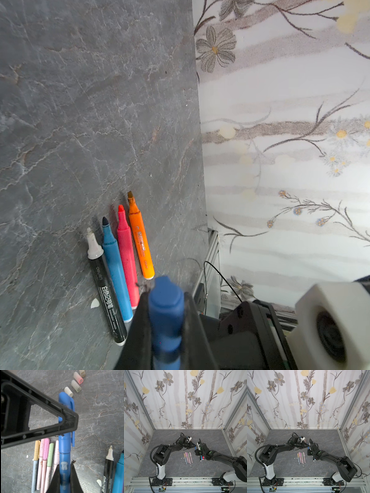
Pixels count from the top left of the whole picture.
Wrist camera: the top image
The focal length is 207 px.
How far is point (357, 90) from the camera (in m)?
0.455
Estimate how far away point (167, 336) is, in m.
0.072
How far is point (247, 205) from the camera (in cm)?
64.2
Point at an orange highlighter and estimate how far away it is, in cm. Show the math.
Pixel: (141, 243)
Opposite edges: (129, 192), (149, 279)
Apparent size = √((149 − 129)² + (279 − 192)²) = 89 px
Physical size ≈ 11.8 cm
Depth = focal length × physical size ÷ apparent size = 207 × 11.8 ÷ 89 = 27.4 cm
